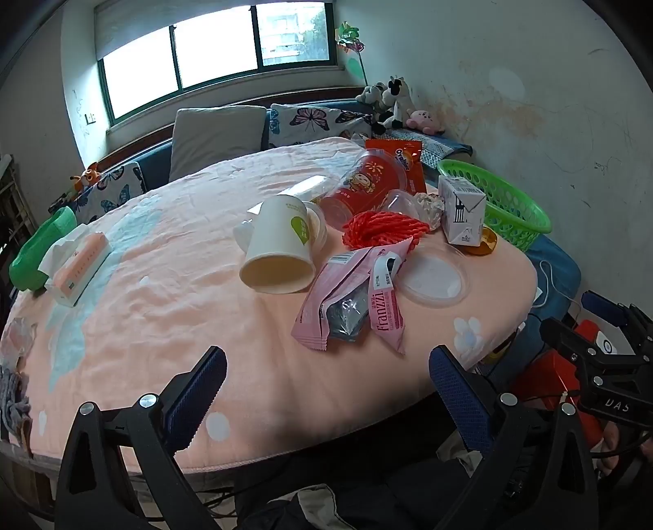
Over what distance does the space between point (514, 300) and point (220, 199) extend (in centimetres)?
50.1

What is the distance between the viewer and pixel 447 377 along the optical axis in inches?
3.53

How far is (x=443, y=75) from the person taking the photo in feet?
2.950

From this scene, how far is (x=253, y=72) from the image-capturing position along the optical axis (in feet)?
4.971

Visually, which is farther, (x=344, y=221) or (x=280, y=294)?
(x=344, y=221)

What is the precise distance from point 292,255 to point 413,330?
12.5 cm

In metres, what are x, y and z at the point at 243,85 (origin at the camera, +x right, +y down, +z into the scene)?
(-0.645, -1.502, 1.463)

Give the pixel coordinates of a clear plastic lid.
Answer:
(435,279)

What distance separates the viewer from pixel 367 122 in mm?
1268

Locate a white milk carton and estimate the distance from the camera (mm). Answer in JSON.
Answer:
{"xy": [461, 209], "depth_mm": 237}

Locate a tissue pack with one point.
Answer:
(80, 269)

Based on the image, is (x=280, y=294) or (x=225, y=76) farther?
(x=225, y=76)

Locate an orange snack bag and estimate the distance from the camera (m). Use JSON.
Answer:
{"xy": [404, 161], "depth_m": 0.312}

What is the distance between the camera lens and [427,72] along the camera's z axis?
0.975 meters

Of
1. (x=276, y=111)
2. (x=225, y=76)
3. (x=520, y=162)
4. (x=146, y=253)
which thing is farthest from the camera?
(x=225, y=76)

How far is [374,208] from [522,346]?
0.553 meters

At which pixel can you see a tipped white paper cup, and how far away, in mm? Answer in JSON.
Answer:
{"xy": [282, 249], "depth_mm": 203}

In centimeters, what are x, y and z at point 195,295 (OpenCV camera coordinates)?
(-15.2, 2.2, 26.6)

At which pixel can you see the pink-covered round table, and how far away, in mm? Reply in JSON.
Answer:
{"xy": [163, 310], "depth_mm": 253}

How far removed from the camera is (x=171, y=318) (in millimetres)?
244

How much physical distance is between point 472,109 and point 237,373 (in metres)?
1.383

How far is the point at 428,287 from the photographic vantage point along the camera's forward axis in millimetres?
249

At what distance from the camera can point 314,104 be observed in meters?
1.270
